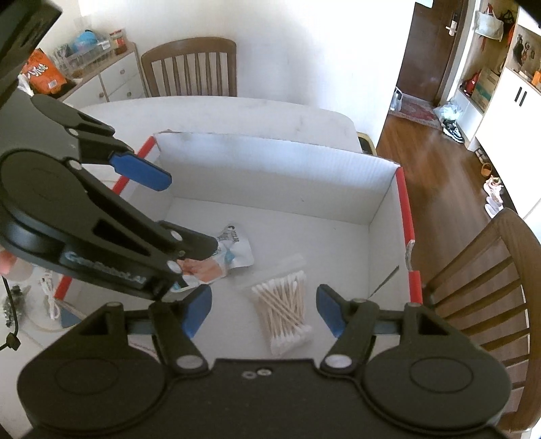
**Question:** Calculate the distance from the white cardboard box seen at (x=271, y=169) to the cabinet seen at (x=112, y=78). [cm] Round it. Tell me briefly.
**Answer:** approx 102cm

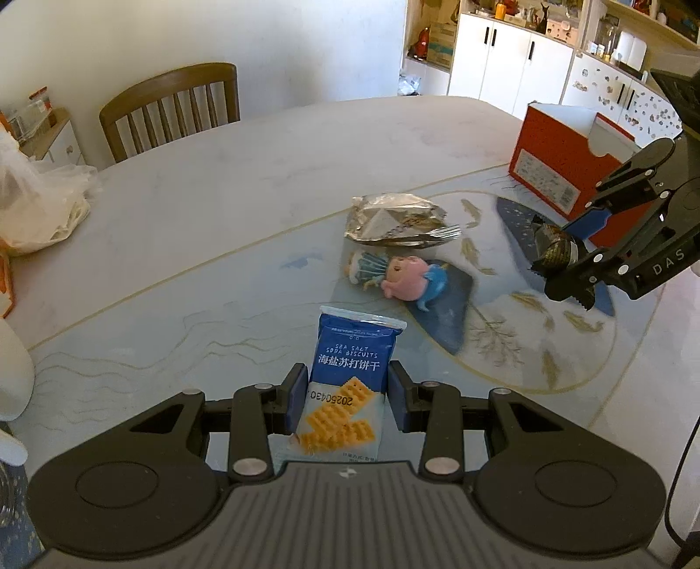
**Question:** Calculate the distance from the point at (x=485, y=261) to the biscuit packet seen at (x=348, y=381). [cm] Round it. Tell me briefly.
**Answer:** approx 21cm

